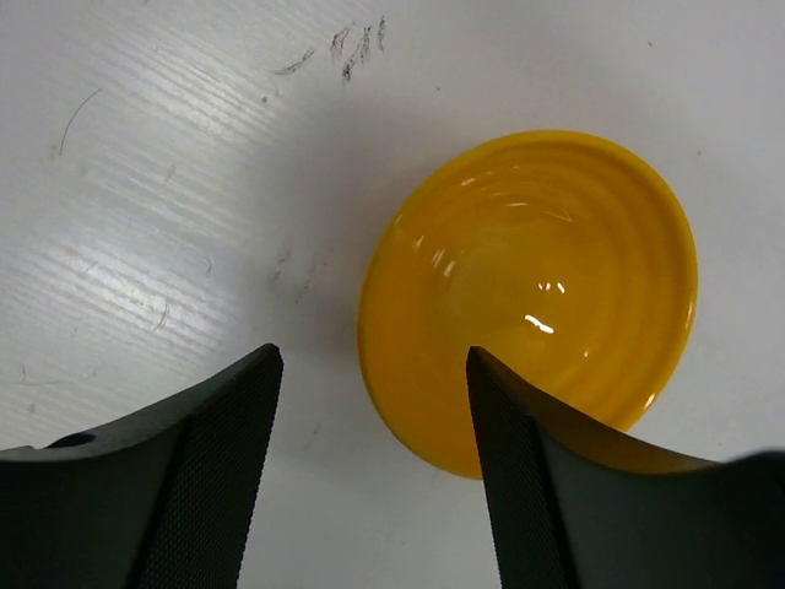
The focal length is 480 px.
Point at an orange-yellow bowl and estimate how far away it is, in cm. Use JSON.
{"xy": [543, 252], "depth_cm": 18.8}
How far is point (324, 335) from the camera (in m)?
0.198
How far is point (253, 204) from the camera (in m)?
0.177
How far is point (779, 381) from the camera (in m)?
0.257
